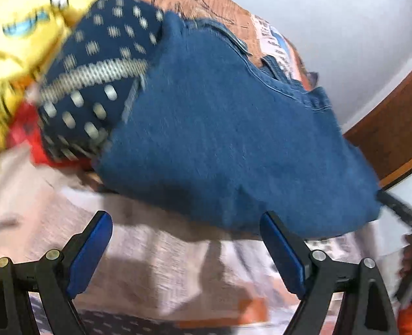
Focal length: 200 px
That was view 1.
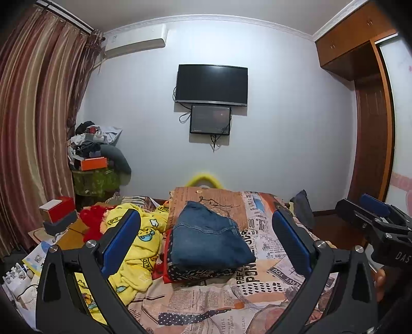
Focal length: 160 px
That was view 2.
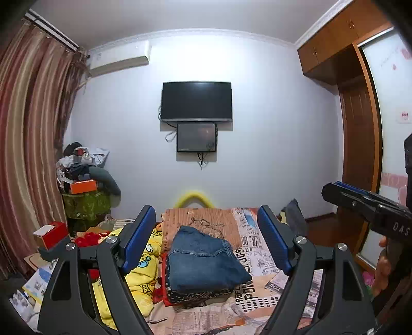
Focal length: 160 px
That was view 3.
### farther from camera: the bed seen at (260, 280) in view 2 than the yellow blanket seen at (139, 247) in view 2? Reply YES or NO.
NO

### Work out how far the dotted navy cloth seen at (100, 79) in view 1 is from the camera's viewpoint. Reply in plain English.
The scene depth at the dotted navy cloth seen at (100, 79) in view 1 is 4.7 in.

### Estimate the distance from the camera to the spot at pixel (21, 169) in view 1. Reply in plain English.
The spot at pixel (21, 169) in view 1 appears at a camera distance of 5.5 in.

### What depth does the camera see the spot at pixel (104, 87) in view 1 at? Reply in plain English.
The spot at pixel (104, 87) in view 1 has a depth from the camera of 4.7 in.

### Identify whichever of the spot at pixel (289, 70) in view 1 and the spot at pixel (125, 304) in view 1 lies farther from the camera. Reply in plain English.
Comparing the spot at pixel (125, 304) in view 1 and the spot at pixel (289, 70) in view 1, the more distant object is the spot at pixel (289, 70) in view 1.

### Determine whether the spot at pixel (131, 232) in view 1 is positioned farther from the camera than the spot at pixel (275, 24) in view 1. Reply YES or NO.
NO

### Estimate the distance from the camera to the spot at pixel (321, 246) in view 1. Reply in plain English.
The camera is separated from the spot at pixel (321, 246) in view 1 by 8.0 in.

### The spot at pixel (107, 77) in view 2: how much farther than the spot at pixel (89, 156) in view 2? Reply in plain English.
Measured from the camera, the spot at pixel (107, 77) in view 2 sits behind the spot at pixel (89, 156) in view 2 by 12.0 in.

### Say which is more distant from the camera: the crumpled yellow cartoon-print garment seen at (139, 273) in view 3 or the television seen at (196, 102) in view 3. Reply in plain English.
Between the crumpled yellow cartoon-print garment seen at (139, 273) in view 3 and the television seen at (196, 102) in view 3, the object deeper in the scene is the television.

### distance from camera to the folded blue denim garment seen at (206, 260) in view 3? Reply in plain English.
The z-distance from the camera to the folded blue denim garment seen at (206, 260) in view 3 is 17.6 in.

